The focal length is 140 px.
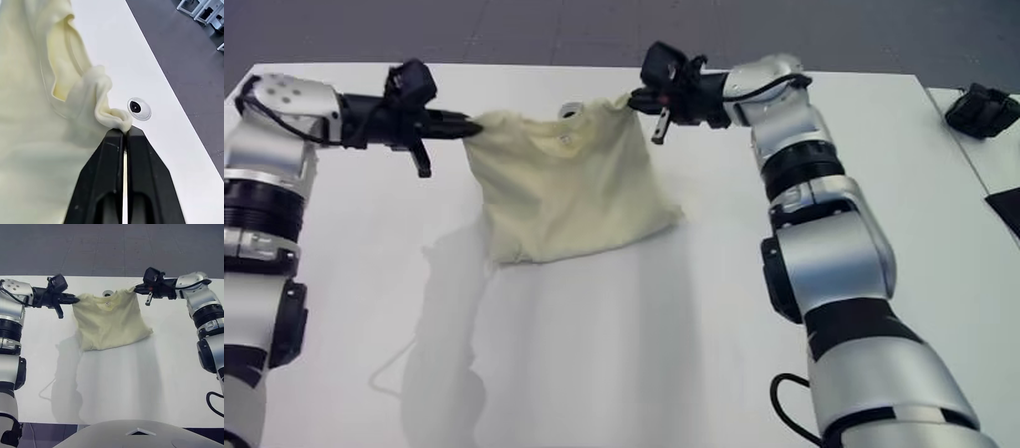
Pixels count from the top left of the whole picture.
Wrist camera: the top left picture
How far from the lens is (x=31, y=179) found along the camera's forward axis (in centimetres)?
16.9

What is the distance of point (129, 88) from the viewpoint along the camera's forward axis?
327 mm

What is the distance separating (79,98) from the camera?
11.0 cm

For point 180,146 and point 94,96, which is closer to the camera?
point 94,96

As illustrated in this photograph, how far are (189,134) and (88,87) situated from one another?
11.98 inches

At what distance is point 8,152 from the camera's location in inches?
6.76

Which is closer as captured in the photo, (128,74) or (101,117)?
(101,117)

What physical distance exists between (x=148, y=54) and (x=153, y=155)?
1.397 feet

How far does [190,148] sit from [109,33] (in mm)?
364

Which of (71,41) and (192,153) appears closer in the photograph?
(71,41)

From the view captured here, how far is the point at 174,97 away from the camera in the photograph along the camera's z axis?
0.374 meters

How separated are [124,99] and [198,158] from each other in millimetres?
209

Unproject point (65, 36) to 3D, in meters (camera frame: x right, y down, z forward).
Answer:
(-0.048, -0.079, 0.160)

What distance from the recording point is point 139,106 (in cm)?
30.7

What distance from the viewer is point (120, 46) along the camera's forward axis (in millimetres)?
396

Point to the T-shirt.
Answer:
(19, 140)

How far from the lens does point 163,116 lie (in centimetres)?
31.9

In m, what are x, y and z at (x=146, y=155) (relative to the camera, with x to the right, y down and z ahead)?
(0.016, 0.021, 0.065)
